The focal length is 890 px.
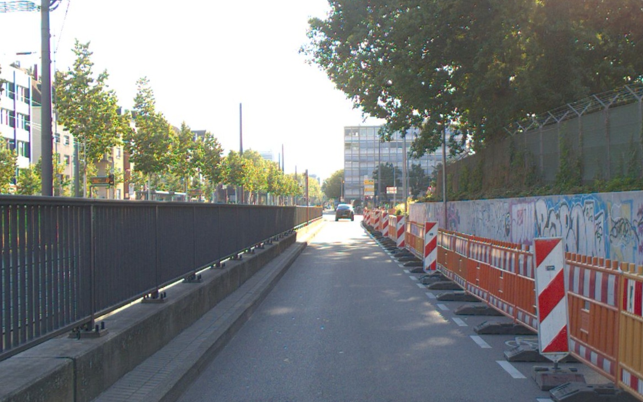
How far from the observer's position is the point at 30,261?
5.54 metres

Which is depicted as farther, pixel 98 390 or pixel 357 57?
pixel 357 57

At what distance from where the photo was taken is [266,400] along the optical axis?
23.9ft

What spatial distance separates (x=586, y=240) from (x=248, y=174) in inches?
2515

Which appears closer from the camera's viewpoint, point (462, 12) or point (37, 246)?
point (37, 246)

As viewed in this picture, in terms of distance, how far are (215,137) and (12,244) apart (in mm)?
55774

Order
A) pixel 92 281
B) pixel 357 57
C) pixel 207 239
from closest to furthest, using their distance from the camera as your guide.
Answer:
pixel 92 281
pixel 207 239
pixel 357 57

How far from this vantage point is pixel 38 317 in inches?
224

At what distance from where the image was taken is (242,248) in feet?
57.0

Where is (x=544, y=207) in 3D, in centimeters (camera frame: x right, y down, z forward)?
(539, 15, 2129)

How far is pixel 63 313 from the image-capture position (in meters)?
6.23

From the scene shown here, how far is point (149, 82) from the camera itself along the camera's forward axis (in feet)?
134

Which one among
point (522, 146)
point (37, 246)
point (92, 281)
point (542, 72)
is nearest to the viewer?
point (37, 246)

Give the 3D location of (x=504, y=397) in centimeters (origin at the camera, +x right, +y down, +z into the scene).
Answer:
(157, 160, 759)

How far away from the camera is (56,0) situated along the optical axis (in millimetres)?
26970

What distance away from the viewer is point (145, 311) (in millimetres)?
8573

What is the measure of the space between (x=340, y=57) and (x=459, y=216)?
41.9 feet

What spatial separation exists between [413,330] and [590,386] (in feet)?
14.2

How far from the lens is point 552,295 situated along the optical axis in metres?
8.23

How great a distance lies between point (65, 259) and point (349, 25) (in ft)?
134

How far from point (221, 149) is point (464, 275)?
45398 mm

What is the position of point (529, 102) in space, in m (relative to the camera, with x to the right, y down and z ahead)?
(8.07, -3.67, 34.37)
